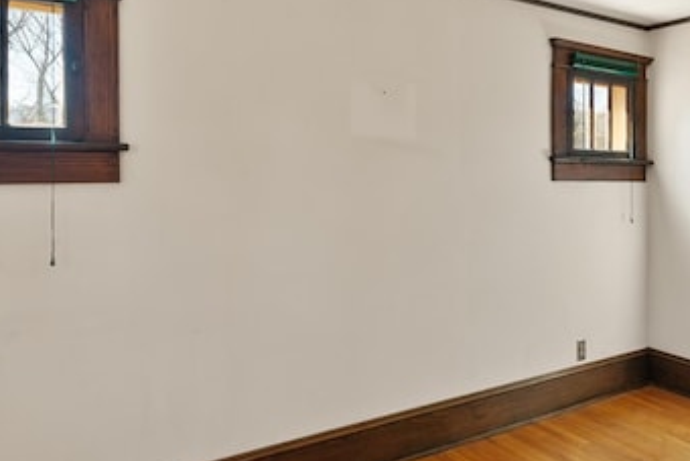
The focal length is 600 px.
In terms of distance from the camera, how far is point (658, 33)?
385 cm

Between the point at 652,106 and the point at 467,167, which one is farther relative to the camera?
the point at 652,106

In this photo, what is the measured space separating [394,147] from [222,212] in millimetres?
922

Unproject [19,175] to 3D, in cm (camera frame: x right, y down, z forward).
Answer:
(-114, -21, 233)

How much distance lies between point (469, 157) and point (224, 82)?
1.41 m

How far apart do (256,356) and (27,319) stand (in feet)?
2.91

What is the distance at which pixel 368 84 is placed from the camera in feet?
9.61

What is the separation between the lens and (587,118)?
376 centimetres

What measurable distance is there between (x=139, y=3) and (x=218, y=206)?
0.88 m

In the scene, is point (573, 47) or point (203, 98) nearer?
point (203, 98)

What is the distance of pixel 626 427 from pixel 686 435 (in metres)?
0.33

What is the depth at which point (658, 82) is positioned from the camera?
12.7 feet

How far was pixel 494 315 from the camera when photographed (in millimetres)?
3456

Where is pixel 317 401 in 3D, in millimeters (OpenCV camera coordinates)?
(-105, 780, 2970)

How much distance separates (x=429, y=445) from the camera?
327cm

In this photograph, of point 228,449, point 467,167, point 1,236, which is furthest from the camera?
point 467,167

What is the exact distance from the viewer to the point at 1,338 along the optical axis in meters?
2.38

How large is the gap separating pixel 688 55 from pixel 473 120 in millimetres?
1720

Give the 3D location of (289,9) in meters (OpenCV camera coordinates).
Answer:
(-0.25, -1.02, 2.70)

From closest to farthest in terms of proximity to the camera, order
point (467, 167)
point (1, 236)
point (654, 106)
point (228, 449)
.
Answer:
1. point (1, 236)
2. point (228, 449)
3. point (467, 167)
4. point (654, 106)

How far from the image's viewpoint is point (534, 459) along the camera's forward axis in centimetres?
315

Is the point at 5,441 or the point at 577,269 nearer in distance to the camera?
the point at 5,441

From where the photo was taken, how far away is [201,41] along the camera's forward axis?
256cm
